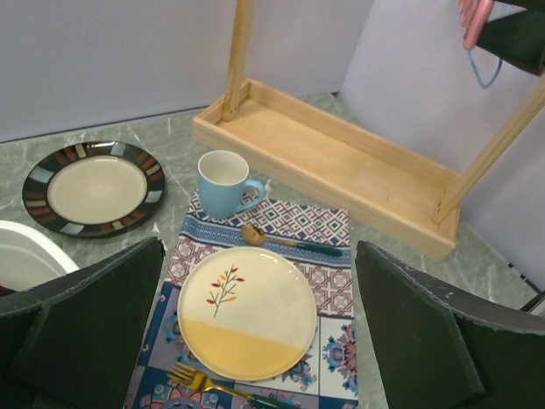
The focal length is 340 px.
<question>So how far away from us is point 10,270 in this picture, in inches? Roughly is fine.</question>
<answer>15 in, roughly.</answer>
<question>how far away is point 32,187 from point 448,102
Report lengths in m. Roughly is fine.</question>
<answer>It comes to 0.84 m.</answer>
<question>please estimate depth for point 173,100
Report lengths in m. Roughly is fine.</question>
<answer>Estimated at 0.79 m.</answer>
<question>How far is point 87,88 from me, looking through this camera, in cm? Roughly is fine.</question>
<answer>The depth is 67 cm.</answer>
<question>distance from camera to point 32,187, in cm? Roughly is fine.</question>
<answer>Around 56 cm.</answer>
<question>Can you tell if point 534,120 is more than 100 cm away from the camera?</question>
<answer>No</answer>
